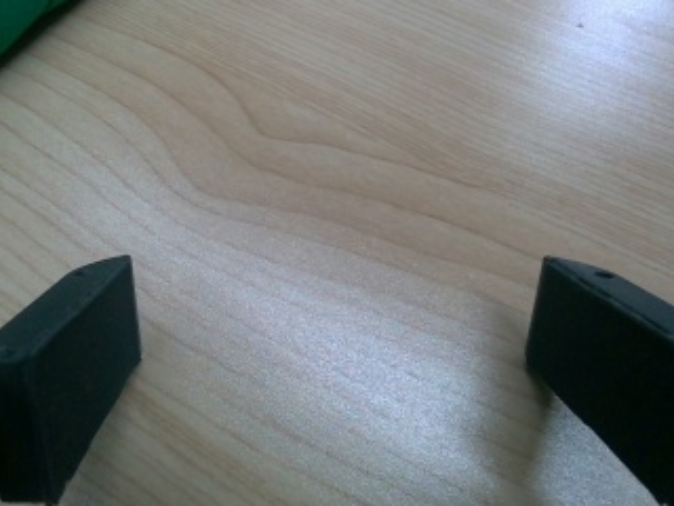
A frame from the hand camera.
Query: please estimate depth for the spot at pixel (137, 393)
Result: 0.095 meters
Query: i need the depth for the spot at pixel (342, 203)
Result: 0.122 meters
Query: I'm wondering how far the spot at pixel (485, 302) is from the spot at pixel (150, 169).
Result: 0.094 meters
Query: How far off is the spot at pixel (243, 211) from whoever took this picture?
Result: 0.119 meters
Query: I'd like to know the distance between the spot at pixel (243, 211) and the spot at pixel (342, 203).
Result: 0.026 meters
Query: how far is it the spot at pixel (258, 260) to the spot at pixel (137, 393)
Result: 0.041 meters
